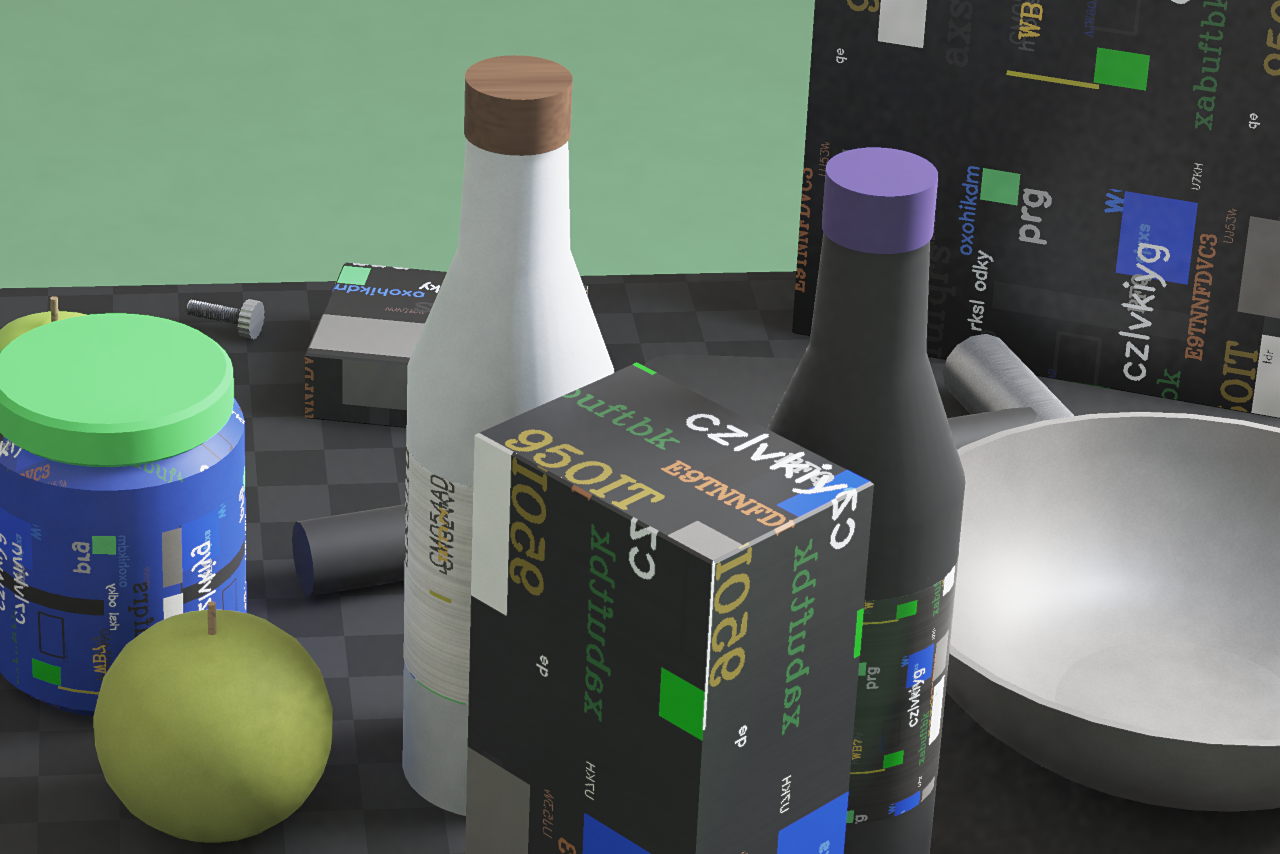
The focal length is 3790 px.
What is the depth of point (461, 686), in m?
1.120
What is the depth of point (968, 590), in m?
1.224
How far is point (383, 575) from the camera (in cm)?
124.2
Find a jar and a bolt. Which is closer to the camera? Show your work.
Jar: at (113, 494), depth ~ 113.5 cm
Bolt: at (241, 317), depth ~ 139.2 cm
Comparison: 113.5 < 139.2
Closer to the camera: jar
